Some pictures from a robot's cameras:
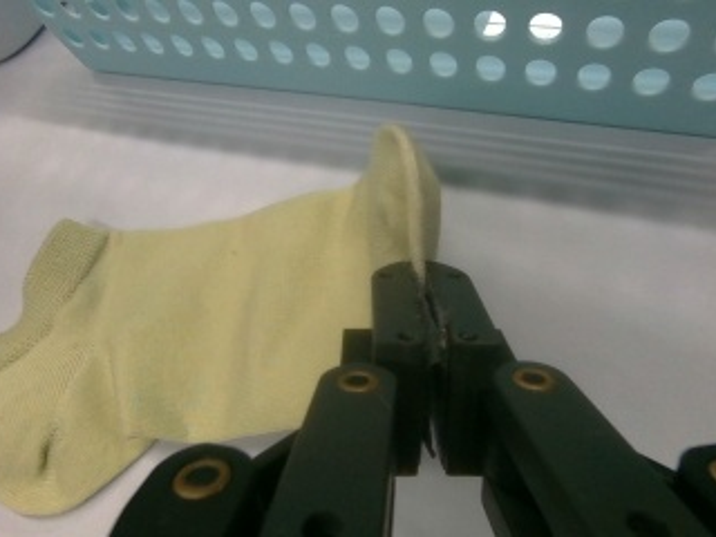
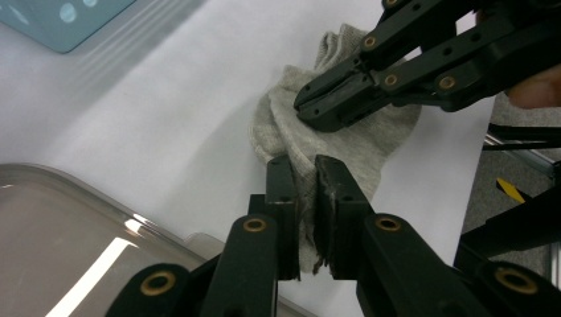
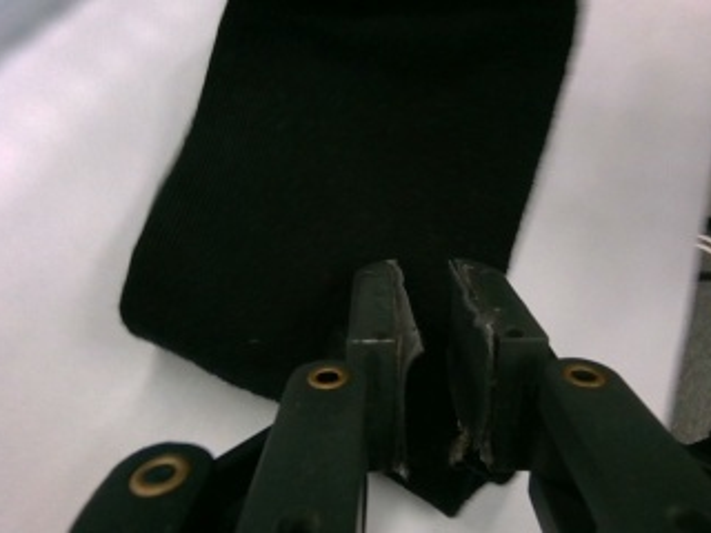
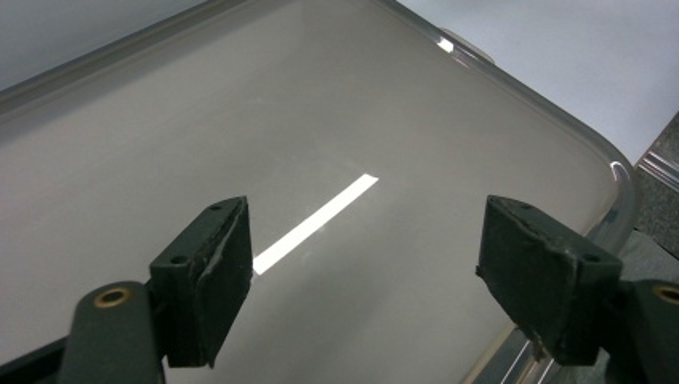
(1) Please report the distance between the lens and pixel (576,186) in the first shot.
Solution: Roughly 14.9 centimeters.
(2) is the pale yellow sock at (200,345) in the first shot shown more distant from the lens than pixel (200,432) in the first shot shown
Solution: Yes.
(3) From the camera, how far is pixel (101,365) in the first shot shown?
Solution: Roughly 15.6 centimeters.
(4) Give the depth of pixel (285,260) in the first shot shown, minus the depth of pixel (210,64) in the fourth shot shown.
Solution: -2.5 centimeters.
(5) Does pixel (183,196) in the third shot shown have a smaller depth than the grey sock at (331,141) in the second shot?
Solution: Yes.
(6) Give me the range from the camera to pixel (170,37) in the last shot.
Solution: Roughly 18.7 centimeters.
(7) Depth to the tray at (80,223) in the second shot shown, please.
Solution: Roughly 12.8 centimeters.
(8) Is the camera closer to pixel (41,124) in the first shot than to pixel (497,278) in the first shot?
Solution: No.
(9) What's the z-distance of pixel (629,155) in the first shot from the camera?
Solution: Roughly 14.9 centimeters.
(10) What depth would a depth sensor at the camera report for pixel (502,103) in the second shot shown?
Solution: Roughly 124.3 centimeters.
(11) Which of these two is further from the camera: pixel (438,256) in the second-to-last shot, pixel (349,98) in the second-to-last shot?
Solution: Pixel (349,98) in the second-to-last shot.
